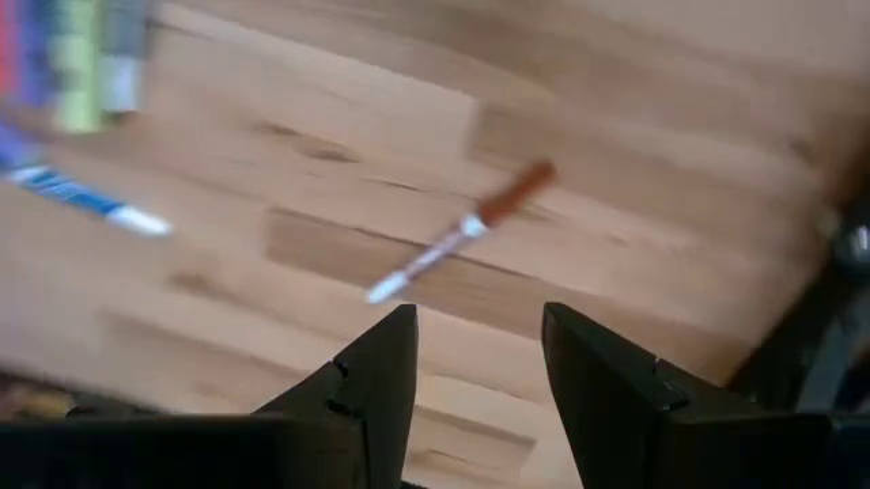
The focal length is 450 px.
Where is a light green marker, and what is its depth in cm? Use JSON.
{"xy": [76, 40], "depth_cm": 21.2}
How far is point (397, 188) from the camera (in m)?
0.239
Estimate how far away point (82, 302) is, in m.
0.321
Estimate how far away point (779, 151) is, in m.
0.206
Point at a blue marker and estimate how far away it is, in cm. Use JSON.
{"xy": [29, 174], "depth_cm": 27.1}
